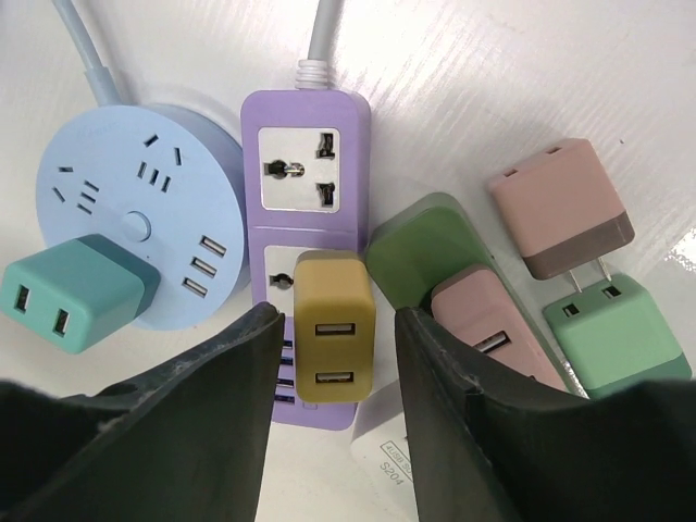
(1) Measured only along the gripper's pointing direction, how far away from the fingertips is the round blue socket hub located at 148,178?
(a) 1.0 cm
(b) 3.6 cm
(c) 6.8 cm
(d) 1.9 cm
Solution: (c)
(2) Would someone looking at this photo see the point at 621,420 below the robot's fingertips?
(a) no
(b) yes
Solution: (b)
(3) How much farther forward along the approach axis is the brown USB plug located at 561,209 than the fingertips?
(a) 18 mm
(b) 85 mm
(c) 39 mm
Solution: (c)
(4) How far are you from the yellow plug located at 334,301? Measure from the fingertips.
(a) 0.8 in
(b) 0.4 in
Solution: (b)
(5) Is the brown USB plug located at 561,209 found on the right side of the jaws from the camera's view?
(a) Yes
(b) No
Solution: (a)
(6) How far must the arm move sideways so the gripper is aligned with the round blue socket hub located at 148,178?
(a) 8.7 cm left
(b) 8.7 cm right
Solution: (a)
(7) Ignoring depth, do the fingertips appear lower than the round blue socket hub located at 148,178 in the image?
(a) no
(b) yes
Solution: (b)
